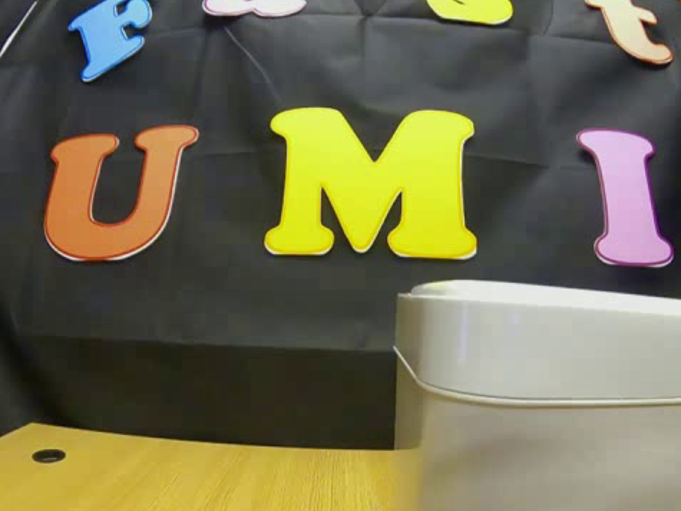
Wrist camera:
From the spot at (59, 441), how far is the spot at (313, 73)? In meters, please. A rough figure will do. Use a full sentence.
The spot at (313, 73) lies at a distance from the spot at (59, 441) of about 0.87 meters.
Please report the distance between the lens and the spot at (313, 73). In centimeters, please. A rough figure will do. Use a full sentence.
The depth of the spot at (313, 73) is 82 centimeters.
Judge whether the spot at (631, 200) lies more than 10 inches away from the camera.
yes
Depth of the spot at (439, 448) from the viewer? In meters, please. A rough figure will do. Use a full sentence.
The distance from the camera to the spot at (439, 448) is 0.18 meters.
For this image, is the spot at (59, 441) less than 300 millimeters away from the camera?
no
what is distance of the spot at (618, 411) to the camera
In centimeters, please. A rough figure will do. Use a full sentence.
The spot at (618, 411) has a depth from the camera of 17 centimeters.
